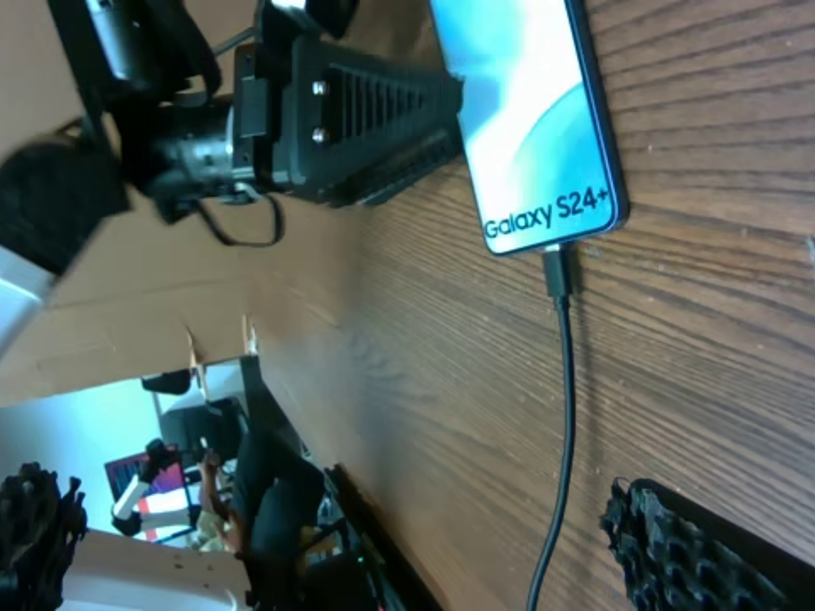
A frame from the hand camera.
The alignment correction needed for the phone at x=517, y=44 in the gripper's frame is 6.8 cm to the right and 7.4 cm up.
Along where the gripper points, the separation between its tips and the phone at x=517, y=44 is 18.9 cm.
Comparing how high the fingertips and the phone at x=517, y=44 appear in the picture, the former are lower.
